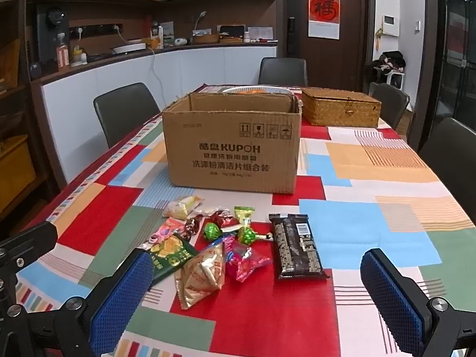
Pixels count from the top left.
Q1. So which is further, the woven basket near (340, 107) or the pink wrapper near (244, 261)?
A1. Probably the woven basket.

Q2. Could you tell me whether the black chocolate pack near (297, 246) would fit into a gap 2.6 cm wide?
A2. no

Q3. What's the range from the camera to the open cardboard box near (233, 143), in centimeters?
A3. Roughly 41 cm.

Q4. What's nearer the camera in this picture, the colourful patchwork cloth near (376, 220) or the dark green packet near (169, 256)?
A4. The nearer one is the dark green packet.

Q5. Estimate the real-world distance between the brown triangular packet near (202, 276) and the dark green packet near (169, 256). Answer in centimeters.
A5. approx 7 cm

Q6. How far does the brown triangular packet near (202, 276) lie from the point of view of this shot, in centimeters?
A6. It's roughly 26 cm from the lens.

